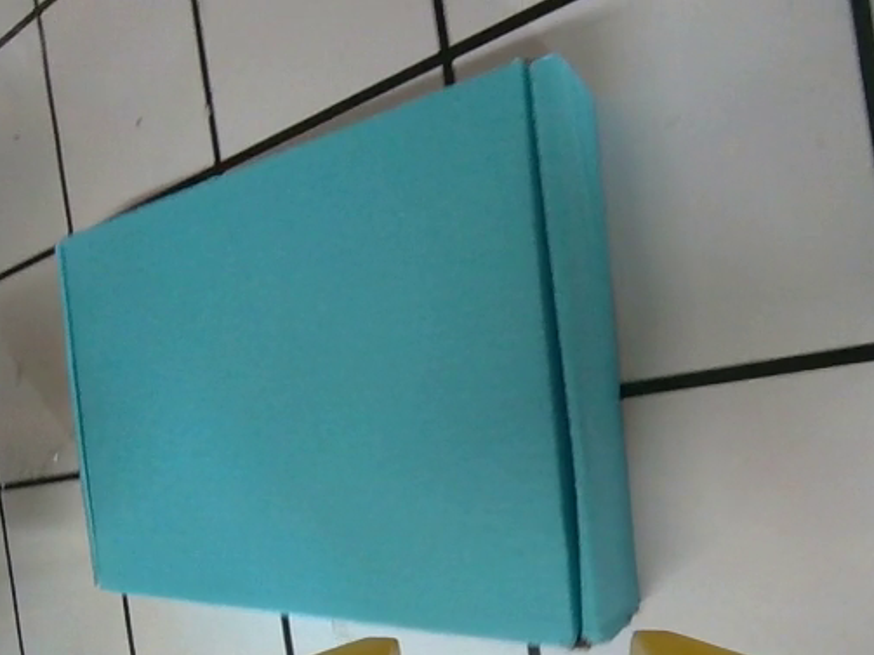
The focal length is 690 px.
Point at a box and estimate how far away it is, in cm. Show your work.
Position in the image: (343, 346)
Edges: (321, 139), (368, 620)
Size in pixels = √((368 − 321)² + (620 − 139)²) = 483 px
Actual size ≈ 12.7 cm
Distance = focal length × actual size ÷ size in pixels = 690 × 12.7 ÷ 483 = 18.1 cm
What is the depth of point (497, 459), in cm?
15.8
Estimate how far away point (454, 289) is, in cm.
16.1
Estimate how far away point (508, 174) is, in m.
0.151
